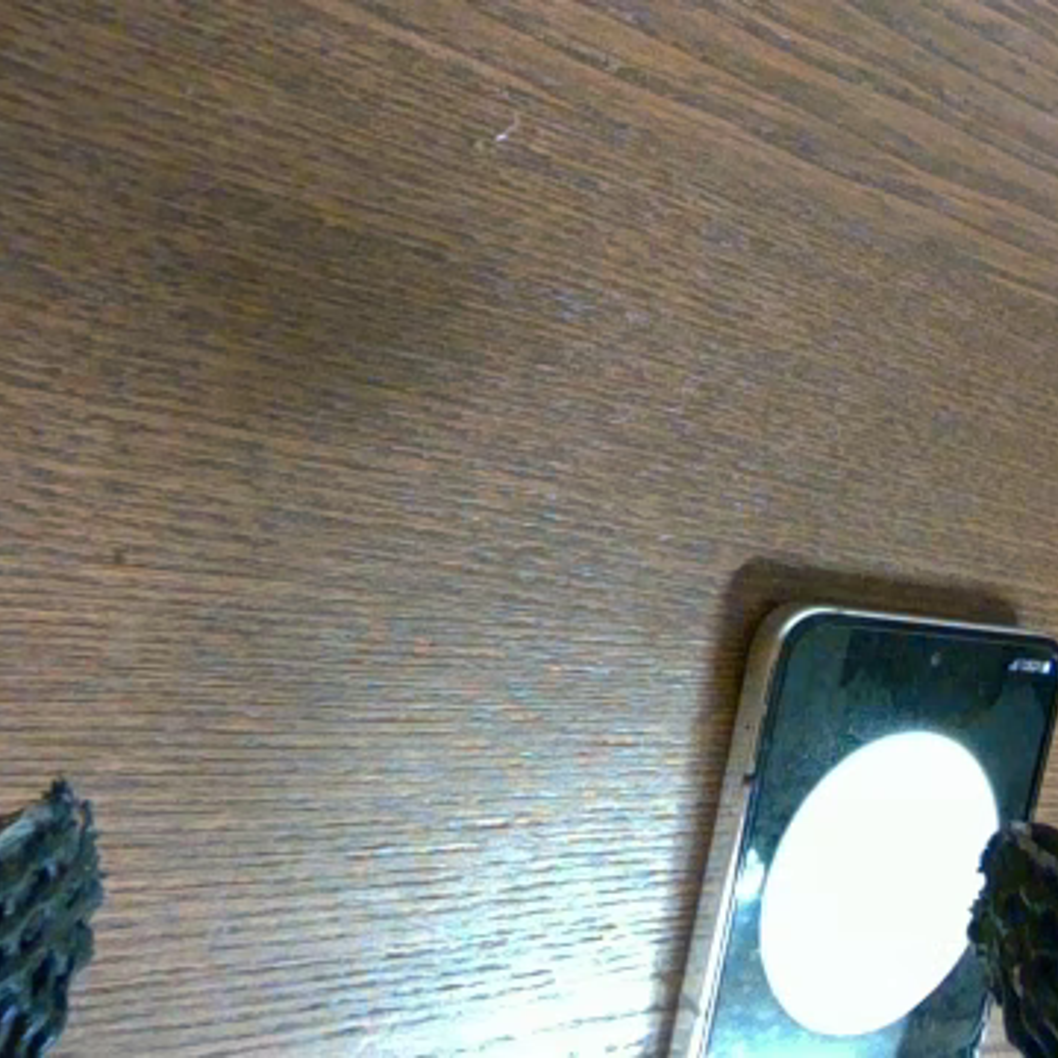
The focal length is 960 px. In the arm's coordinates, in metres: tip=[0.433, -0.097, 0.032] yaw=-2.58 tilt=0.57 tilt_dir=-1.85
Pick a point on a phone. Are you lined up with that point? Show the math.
Phone: at (897, 706)
Where the gripper would land: (415, 744)
Gap right in the image ≈ 0.085 m
Gap up in the image ≈ -0.002 m
Image right, in the arm's axes = (cos(yaw), sin(yaw)) = (cos(-2.58), sin(-2.58)) = (-0.846, -0.533)
Image up, in the arm's axes = (-sin(yaw), cos(yaw)) = (0.533, -0.846)
Move = gap right * image right + gap up * image up = 0.085 * (-0.846, -0.533) + (-0.002) * (0.533, -0.846) = (-0.073, -0.044) m
Target = tip + move = (0.433, -0.097) + (-0.073, -0.044) = (0.360, -0.141) m
Distance to move = sqrt((-0.073)^2 + (-0.044)^2) = 0.085 m
Lined up (within 0.02 m)? 0.085 >= 0.02, so no
